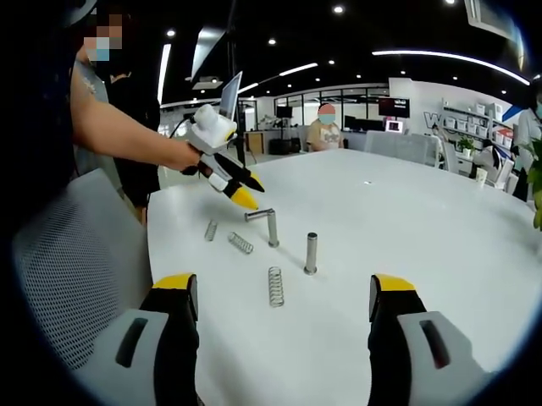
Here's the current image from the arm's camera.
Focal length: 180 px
Looking through the camera, point 356,101 is about 4.66 metres away.
From where the picture was taken, point 337,165 is about 0.75 metres away.
The distance between the lens and point 268,205 is 0.41 metres.
Comparing point 168,106 with point 150,260, the object at greater depth is point 168,106.
Of point 391,232 and point 289,99, the one sitting further away is point 289,99.
The distance from point 289,99 to point 168,106 is 3.97 metres.
